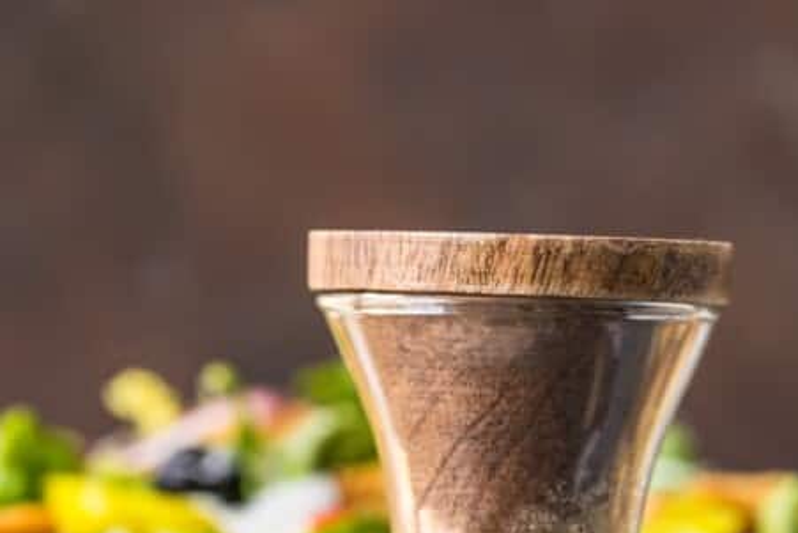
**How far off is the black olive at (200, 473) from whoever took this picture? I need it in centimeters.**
75.4

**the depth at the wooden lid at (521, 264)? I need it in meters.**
0.534

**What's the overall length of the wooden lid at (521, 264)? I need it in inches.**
2.3

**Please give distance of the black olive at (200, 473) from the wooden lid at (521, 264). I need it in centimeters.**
23.0

